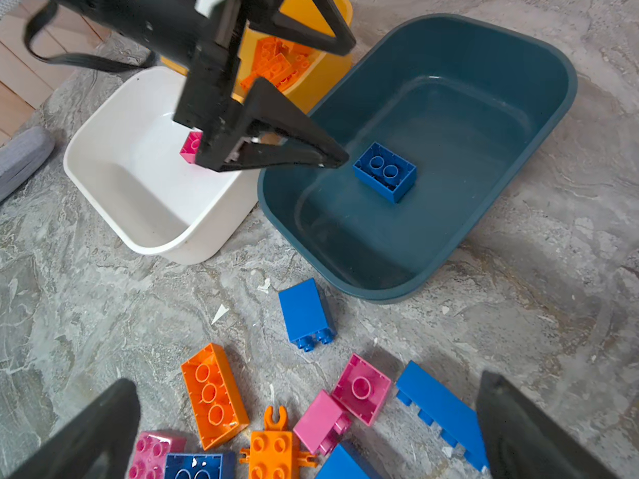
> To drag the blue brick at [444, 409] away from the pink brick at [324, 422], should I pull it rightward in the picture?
Yes.
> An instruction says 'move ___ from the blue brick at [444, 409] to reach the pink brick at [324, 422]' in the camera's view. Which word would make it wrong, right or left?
Right.
